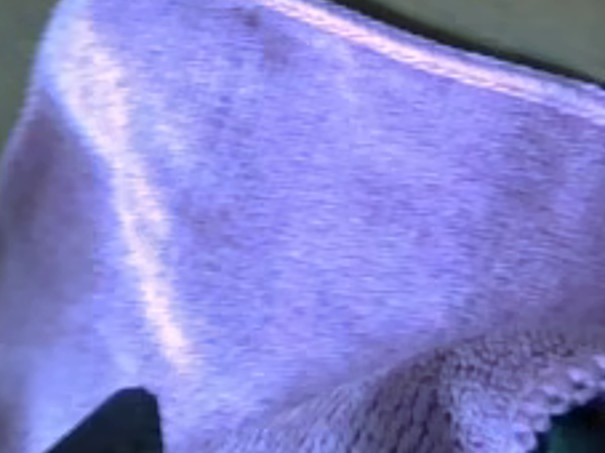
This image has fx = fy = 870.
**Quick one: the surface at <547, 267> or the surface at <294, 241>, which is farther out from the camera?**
the surface at <294, 241>

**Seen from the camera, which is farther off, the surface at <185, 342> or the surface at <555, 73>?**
the surface at <185, 342>

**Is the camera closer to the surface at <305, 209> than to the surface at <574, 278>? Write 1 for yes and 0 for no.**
0

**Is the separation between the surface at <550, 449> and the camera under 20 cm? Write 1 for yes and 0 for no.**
1

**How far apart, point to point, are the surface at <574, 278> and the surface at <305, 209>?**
5.3 cm

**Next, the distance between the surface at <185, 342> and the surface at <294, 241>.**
3.4 cm

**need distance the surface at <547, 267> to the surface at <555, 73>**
3.1 cm

